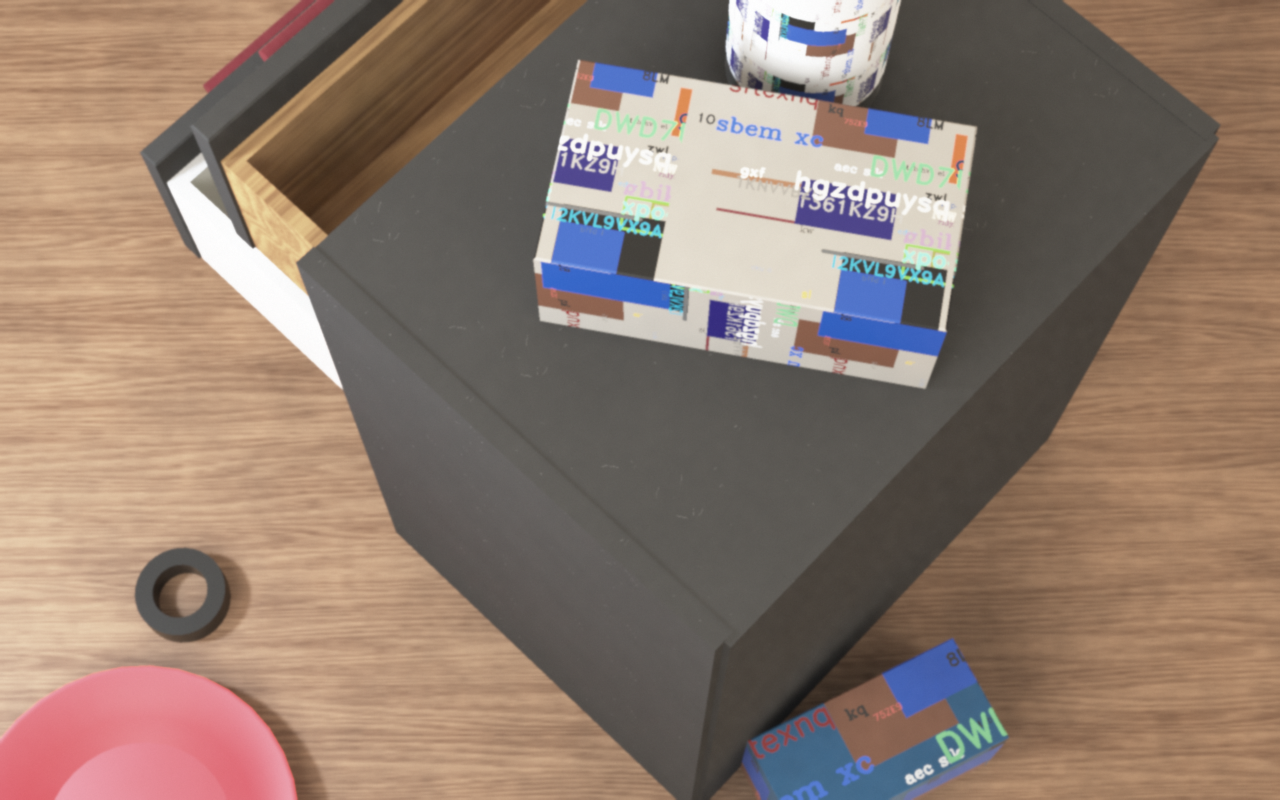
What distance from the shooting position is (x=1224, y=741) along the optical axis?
1219 mm

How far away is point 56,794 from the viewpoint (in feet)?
3.945

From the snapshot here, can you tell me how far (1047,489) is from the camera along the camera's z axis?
127.2 cm

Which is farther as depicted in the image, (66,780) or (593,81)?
(66,780)

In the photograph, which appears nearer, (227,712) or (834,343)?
(834,343)

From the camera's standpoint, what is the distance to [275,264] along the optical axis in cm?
102.4

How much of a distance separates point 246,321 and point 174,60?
0.633 feet

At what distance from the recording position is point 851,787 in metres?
1.127

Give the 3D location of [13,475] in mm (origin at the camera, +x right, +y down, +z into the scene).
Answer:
(-380, 46, 1273)

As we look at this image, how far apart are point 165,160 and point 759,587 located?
16.33 inches

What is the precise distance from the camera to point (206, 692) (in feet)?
3.957

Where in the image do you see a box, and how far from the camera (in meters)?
(754, 223), 0.823 meters

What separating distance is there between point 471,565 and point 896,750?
9.86 inches

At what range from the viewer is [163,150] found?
1062 millimetres

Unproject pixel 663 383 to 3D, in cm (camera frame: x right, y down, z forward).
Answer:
(1.0, -0.7, 86.8)

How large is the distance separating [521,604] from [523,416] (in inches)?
10.38

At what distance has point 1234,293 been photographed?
1.316m

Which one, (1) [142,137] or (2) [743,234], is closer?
(2) [743,234]
